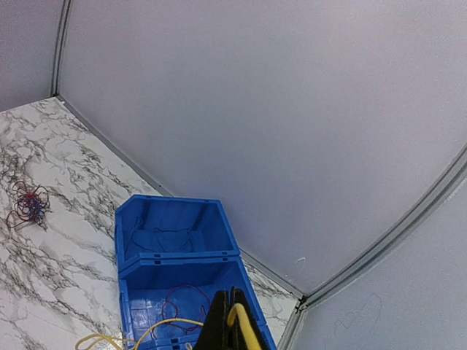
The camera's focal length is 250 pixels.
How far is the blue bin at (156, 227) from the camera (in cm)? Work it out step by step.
Actual size ≈ 24.2 cm
Opposite edges: (115, 235), (227, 220)
Apparent size = √((227 − 115)² + (235 − 220)²) = 113 px
Distance = focal length × actual size / apparent size = 250 × 24.2 / 113 = 53.5 cm
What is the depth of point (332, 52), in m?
0.390
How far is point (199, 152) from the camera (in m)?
0.611
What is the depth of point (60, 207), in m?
0.507
